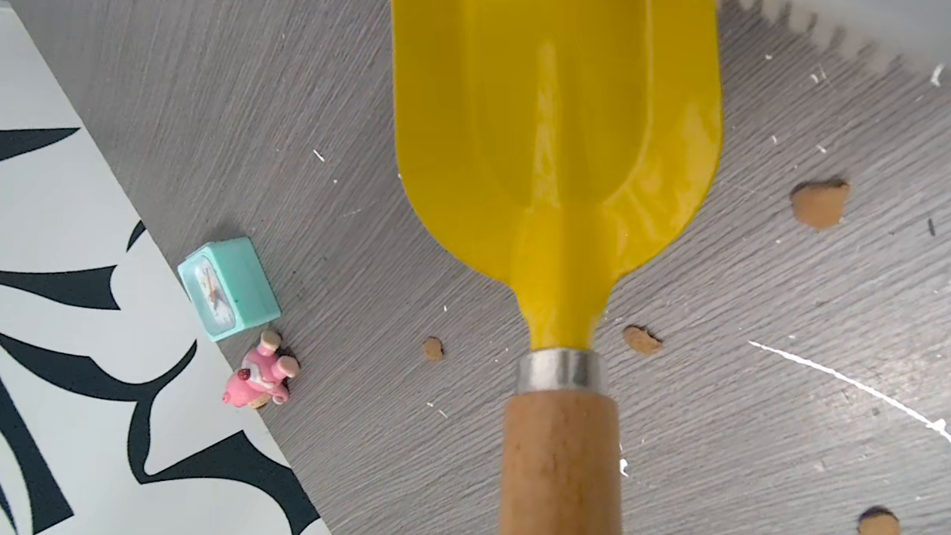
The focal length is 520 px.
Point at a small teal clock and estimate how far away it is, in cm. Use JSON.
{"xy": [221, 275], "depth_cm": 35.2}
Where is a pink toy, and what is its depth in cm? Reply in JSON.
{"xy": [257, 384], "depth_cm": 38.4}
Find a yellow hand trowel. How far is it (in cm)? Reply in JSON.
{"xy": [557, 43], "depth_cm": 9.3}
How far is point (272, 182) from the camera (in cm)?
33.3
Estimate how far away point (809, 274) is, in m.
0.19
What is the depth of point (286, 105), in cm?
30.3
